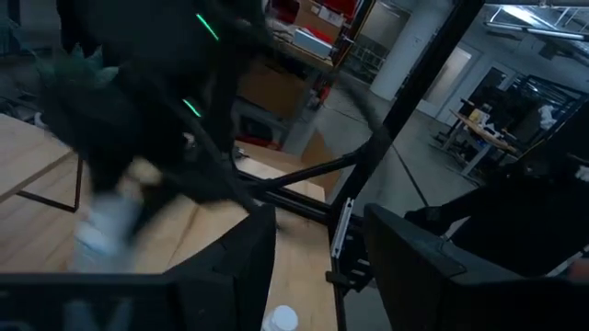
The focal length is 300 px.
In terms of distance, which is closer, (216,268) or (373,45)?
(216,268)

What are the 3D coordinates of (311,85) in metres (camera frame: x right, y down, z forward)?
(0.133, -0.729, 2.638)

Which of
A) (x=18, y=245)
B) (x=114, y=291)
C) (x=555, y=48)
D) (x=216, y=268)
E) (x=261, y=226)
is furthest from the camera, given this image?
(x=555, y=48)

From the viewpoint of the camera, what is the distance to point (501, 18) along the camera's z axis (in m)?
5.364

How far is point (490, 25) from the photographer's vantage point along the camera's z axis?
542.8cm

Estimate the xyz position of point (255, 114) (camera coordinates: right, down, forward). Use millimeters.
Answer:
(-368, -481, 2668)

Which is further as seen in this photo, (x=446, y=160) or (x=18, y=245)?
(x=446, y=160)

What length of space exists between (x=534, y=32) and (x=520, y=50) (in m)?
0.311

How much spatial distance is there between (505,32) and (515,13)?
322mm

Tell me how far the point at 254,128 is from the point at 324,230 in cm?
195.0

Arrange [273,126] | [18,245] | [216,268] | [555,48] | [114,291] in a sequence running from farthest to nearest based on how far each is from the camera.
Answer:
[555,48]
[273,126]
[18,245]
[216,268]
[114,291]

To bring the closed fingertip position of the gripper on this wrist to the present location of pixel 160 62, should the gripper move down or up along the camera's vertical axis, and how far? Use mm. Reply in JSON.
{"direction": "up", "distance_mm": 82}

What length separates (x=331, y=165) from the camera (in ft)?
2.401

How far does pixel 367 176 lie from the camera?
74.4cm

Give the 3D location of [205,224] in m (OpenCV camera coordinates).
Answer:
(-0.195, 0.121, 0.638)

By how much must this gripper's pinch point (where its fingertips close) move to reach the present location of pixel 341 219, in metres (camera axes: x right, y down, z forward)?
(0.106, 0.111, 0.651)

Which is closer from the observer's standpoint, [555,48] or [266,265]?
[266,265]

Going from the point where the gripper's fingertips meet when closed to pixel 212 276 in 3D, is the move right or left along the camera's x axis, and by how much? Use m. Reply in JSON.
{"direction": "left", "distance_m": 0.026}

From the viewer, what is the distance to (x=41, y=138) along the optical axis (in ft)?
1.424

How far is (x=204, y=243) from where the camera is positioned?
1.966ft

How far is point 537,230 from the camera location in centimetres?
227.5

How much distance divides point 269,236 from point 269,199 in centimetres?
71.9

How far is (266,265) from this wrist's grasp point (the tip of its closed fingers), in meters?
0.031

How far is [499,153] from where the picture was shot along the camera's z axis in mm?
4912

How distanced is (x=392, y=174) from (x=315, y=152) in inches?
74.24

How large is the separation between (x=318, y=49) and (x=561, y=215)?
86.67 inches

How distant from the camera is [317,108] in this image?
486.0cm
